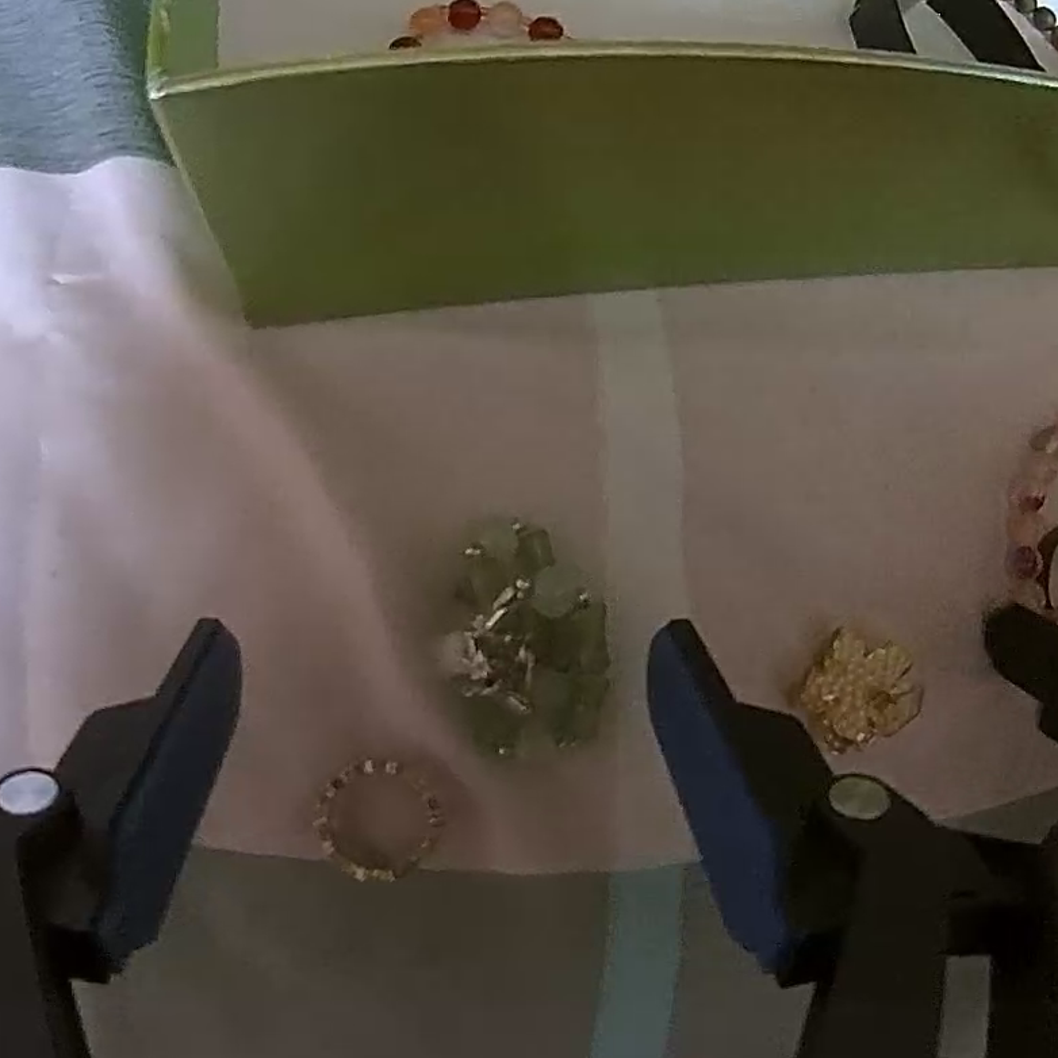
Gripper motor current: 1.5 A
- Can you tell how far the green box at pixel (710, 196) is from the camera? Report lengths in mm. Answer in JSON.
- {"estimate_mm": 124}
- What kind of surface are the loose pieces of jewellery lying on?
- A pale pinkish cloth
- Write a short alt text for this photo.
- A gripper with dark blue finger pads reaches over beaded and gold jewellery on a pale cloth.
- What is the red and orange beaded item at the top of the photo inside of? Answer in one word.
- Box
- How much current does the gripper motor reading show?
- 1.5 A
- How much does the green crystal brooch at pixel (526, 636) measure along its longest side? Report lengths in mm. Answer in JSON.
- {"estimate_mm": 41}
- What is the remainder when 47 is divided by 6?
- The remainder is 5, because 6 times 7 is 42.
